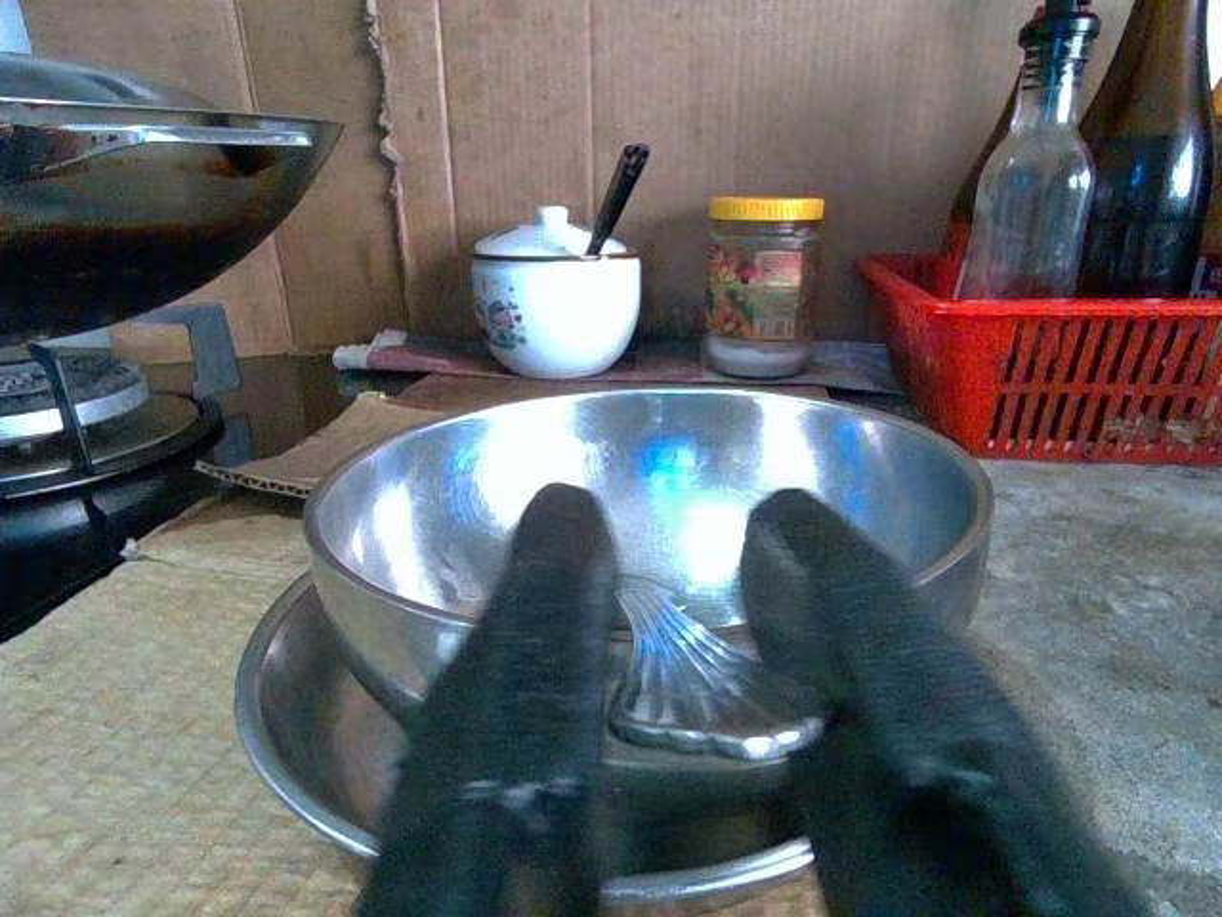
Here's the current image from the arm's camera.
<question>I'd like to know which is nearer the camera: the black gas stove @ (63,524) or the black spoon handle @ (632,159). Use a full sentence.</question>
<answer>In the comparison between the black gas stove @ (63,524) and the black spoon handle @ (632,159), the closer to the camera is the black gas stove.</answer>
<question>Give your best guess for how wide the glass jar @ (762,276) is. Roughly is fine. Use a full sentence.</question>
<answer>The breadth of the glass jar @ (762,276) is about 7 centimeters.</answer>
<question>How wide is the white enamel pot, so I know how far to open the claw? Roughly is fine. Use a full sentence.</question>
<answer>The white enamel pot is roughly 11 centimeters across.</answer>
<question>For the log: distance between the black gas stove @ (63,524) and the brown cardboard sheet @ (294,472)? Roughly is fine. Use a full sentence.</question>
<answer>Going straight from the black gas stove @ (63,524) to the brown cardboard sheet @ (294,472) covers 9 centimeters.</answer>
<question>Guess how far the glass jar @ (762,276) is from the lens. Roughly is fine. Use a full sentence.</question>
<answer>The glass jar @ (762,276) appears at a camera distance of 49 centimeters.</answer>
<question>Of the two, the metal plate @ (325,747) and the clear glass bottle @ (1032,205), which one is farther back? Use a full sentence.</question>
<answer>Comparing how far the metal plate @ (325,747) and the clear glass bottle @ (1032,205) are from the camera, the farther is the clear glass bottle.</answer>
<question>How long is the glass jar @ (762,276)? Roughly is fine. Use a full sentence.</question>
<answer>The maximum extent of the glass jar @ (762,276) is roughly 11 centimeters.</answer>
